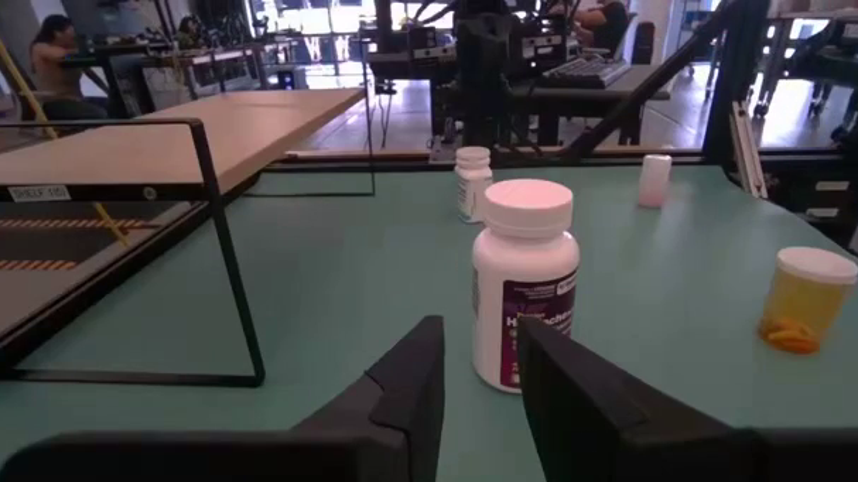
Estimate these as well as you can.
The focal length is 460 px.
Prompt: To grab the white cap at pixel <527, 207>, do I steer left or right? Tell me briefly.
Response: Should be right.

Prompt: how much to nudge the hand left or right for the white-capped bottle at pixel <525, 246>
Answer in cm. A rough figure will do. Tell me briefly.
Response: Probably 4 centimeters to the right.

Prompt: How much distance separates the camera from the white-capped bottle at pixel <525, 246>, in cm? A rough figure will do. Tell me briefly.
Response: Somewhere near 26 centimeters.

